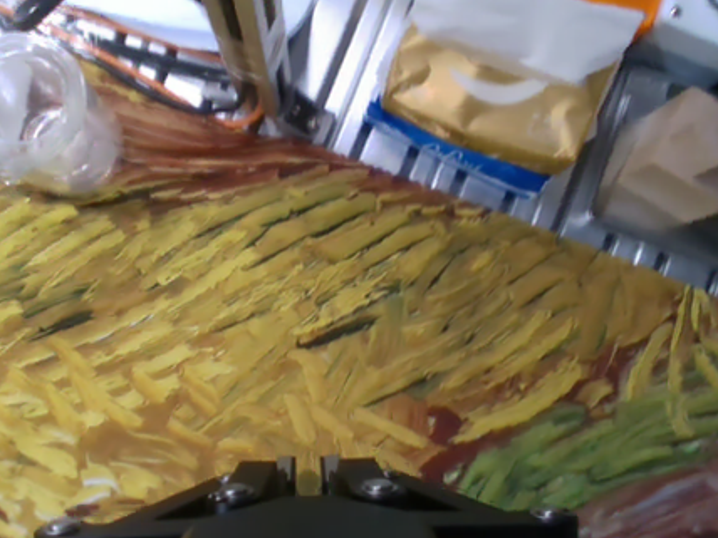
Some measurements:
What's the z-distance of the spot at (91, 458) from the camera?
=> About 0.532 m.
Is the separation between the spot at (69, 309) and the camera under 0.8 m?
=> Yep.
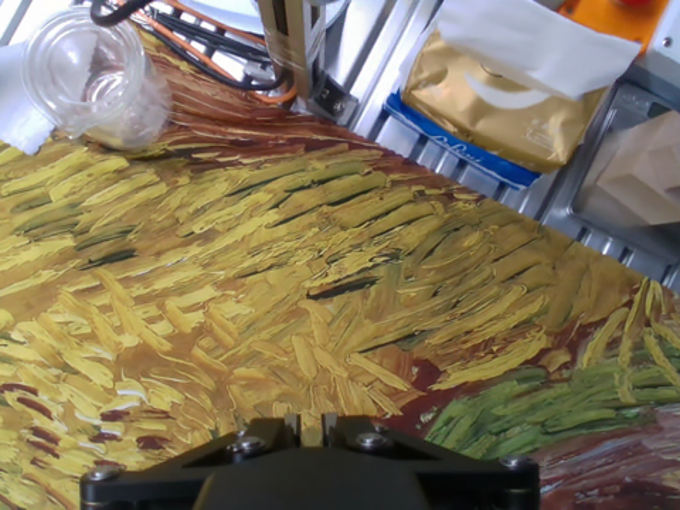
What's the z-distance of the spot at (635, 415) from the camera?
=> About 0.553 m.
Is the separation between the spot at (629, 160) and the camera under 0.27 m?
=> Nope.
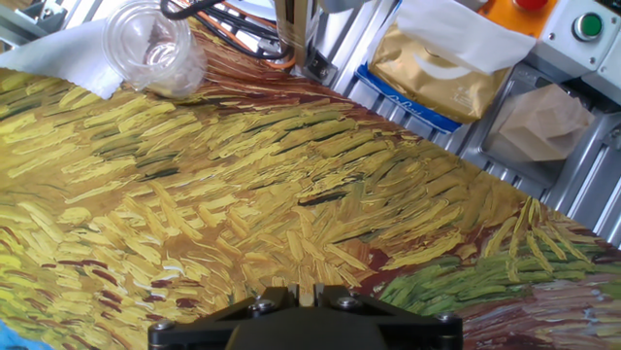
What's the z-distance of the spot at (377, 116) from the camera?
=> About 0.546 m.
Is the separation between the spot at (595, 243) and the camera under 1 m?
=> Yep.
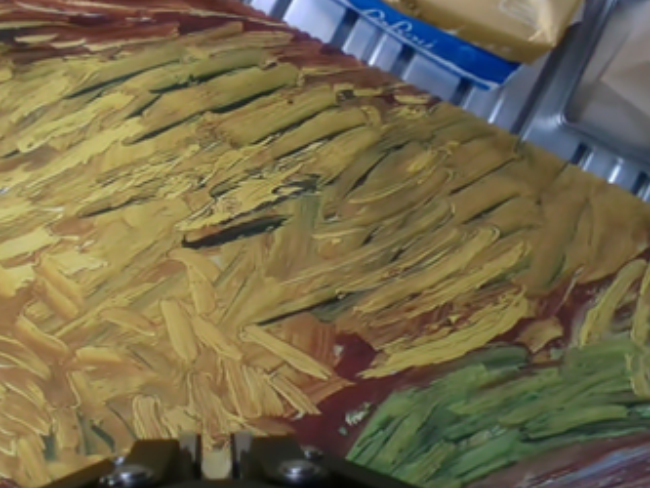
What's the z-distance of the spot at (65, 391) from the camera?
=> About 0.504 m.
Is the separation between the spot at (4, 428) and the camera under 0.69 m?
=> Yep.
